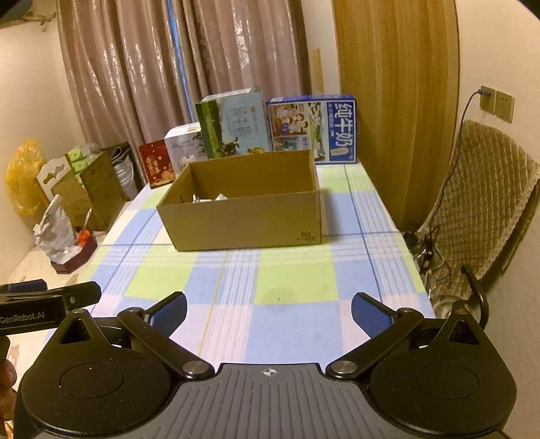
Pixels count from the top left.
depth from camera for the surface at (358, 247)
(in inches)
That's 20.0 inches.
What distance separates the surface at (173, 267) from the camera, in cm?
Roughly 53.8 centimeters.
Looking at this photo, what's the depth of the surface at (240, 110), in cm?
About 69.1 centimeters from the camera.
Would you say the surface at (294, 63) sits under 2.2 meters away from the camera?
Yes
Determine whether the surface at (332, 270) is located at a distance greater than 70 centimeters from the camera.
No
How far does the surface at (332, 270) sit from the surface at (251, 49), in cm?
Approximately 147.9 centimeters.
